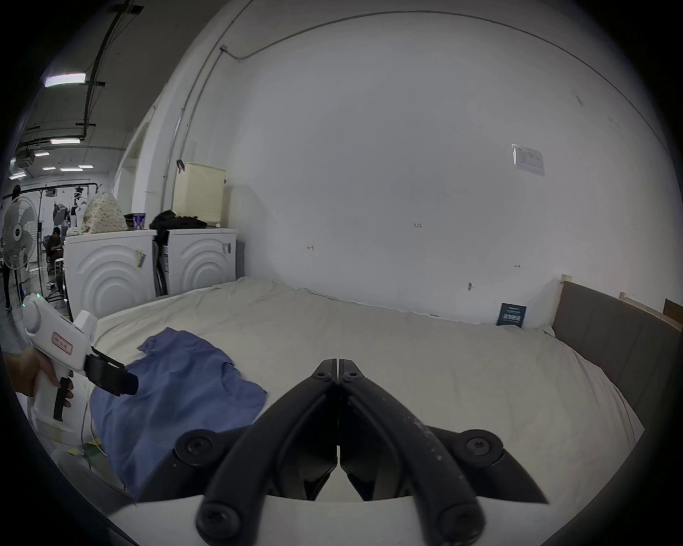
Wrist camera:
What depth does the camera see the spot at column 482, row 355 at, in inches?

22.4in.

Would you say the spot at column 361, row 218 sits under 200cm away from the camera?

Yes.

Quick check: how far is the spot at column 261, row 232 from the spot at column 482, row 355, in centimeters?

154.4cm.

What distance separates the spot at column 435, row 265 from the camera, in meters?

1.026m.

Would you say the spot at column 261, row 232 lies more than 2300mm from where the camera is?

No.

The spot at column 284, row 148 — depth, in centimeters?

127.9cm.

